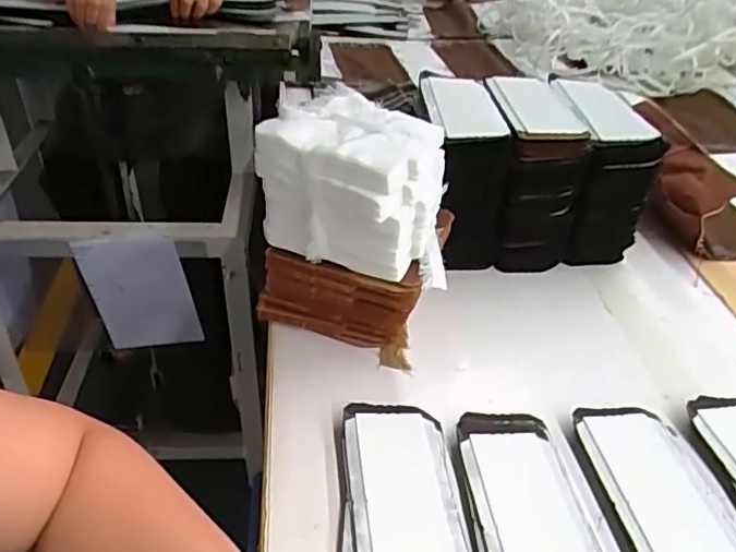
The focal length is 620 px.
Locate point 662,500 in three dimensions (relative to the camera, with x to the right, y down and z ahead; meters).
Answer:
(0.204, 0.156, 0.435)

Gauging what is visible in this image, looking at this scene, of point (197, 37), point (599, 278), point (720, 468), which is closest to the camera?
point (720, 468)

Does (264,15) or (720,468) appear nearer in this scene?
(720,468)

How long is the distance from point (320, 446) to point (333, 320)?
0.124 metres

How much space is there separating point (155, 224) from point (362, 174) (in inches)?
20.38

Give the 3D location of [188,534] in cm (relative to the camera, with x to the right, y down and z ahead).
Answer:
(-9.6, 13.7, 32.7)

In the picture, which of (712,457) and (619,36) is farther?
(619,36)

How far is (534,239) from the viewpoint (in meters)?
0.642

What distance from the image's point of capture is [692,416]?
1.642ft

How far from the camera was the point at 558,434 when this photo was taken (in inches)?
19.31

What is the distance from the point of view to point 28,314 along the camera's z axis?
1.145 meters

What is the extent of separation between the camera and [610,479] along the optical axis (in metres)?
0.452

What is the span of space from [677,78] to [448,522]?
993 millimetres

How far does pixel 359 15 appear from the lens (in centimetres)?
122.0

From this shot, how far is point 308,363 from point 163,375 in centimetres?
85.7

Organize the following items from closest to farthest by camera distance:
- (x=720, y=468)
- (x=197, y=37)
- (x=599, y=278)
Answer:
1. (x=720, y=468)
2. (x=599, y=278)
3. (x=197, y=37)

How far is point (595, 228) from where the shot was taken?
2.115 ft

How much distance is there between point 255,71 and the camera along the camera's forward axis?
82.0 centimetres

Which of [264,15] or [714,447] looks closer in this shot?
[714,447]

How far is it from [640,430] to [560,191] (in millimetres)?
239

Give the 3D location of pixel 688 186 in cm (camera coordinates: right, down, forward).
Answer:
(35.9, -10.1, 70.5)

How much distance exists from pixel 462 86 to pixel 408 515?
46.1 cm

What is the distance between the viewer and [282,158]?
0.465 m
